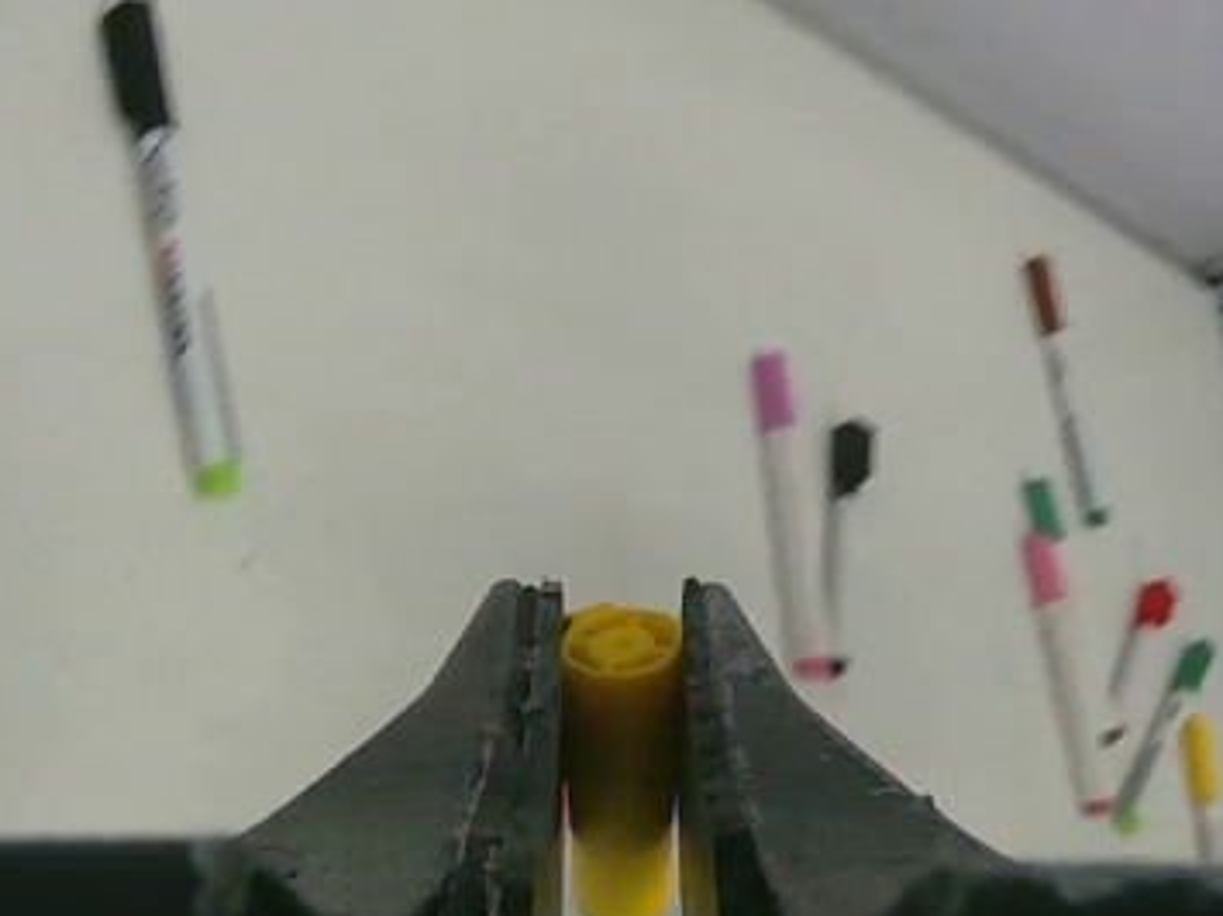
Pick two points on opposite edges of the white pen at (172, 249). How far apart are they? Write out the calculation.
Actual size ≈ 13.9 cm
Endpoints: (123, 2), (223, 498)
Size in pixels = √((223 − 123)² + (498 − 2)²) = 506 px
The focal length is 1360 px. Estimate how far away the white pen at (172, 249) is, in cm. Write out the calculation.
Depth = focal length × actual size / size in pixels = 1360 × 13.9 / 506 = 37.4 cm
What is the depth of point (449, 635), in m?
0.385
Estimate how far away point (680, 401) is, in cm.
48.0
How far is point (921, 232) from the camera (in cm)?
62.9
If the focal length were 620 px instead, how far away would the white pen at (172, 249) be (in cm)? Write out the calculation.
Depth = focal length × actual size / size in pixels = 620 × 13.9 / 506 = 17.0 cm
